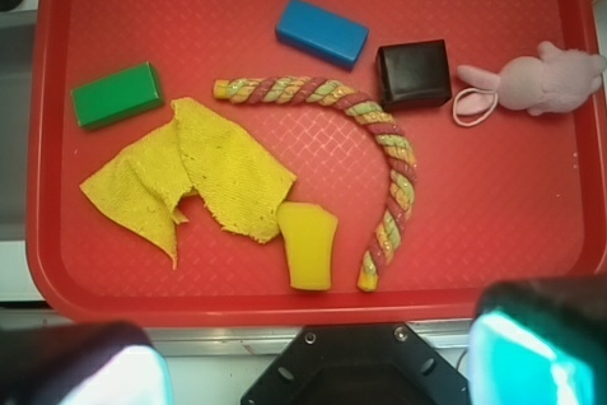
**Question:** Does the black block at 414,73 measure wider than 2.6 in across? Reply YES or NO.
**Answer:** NO

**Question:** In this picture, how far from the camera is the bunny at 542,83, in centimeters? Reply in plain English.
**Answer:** Looking through the camera, the bunny at 542,83 is about 28.1 cm away.

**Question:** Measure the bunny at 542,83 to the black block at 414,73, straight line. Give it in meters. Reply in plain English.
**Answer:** Measured point to point, the bunny at 542,83 and the black block at 414,73 are 0.088 m apart.

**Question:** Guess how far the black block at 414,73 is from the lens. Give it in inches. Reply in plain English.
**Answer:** The depth of the black block at 414,73 is 11.2 in.

